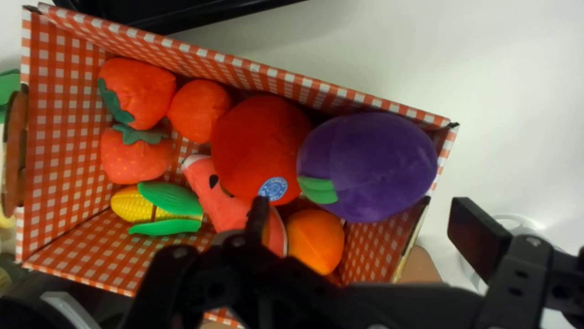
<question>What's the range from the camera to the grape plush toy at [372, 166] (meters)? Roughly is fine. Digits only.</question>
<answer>0.18</answer>
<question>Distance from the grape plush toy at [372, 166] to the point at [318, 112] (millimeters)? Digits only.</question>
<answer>106</answer>
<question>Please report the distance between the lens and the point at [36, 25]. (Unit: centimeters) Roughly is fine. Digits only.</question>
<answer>20</answer>
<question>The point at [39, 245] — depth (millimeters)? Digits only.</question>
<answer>250</answer>
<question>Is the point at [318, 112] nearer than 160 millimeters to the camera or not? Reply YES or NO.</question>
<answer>NO</answer>
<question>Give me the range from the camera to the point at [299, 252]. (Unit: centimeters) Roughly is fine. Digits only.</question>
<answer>27</answer>
